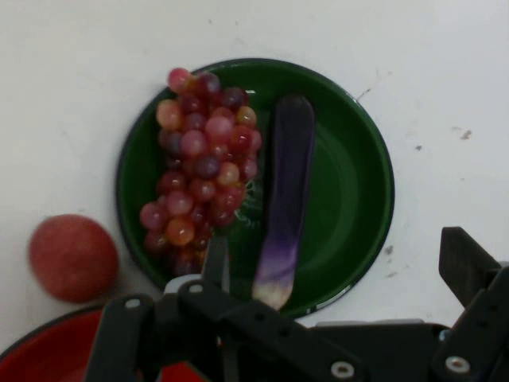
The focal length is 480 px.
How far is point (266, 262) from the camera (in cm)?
35.7
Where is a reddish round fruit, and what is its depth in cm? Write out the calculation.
Pixel: (73, 256)
Edges: (67, 214), (78, 303)
Size in the image = √((78 − 67)² + (303 − 214)²) = 90 px
Actual size ≈ 6.6 cm
Depth = focal length × actual size ÷ size in the image = 480 × 6.6 ÷ 90 = 35.2 cm
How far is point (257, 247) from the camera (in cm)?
39.6
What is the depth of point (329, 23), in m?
0.475
